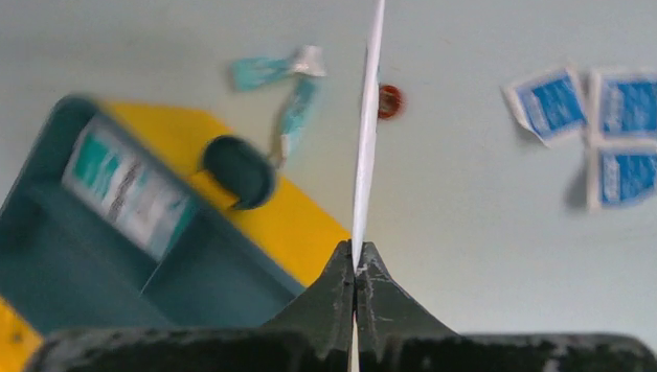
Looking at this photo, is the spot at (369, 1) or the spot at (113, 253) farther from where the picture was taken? spot at (369, 1)
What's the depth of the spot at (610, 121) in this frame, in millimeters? 291
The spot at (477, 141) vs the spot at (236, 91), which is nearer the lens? spot at (477, 141)
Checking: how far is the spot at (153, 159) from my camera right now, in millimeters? 260
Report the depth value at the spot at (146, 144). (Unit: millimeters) 262
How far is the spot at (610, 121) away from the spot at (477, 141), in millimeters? 89
